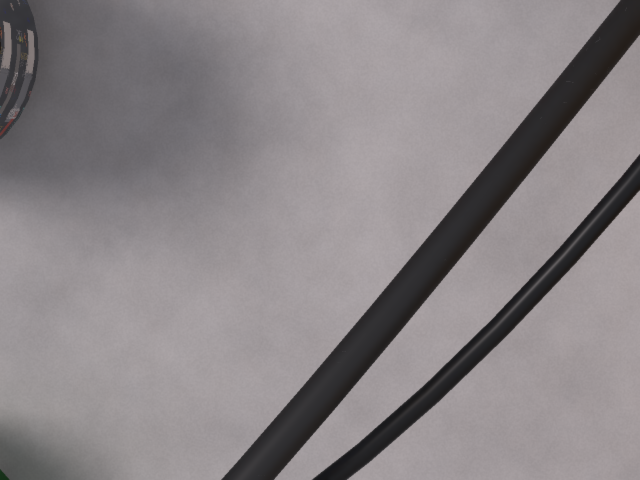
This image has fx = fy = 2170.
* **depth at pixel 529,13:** 76.0 centimetres
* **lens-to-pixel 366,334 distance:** 56.4 centimetres
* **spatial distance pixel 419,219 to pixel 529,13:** 8.2 centimetres
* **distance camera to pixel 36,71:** 75.5 centimetres
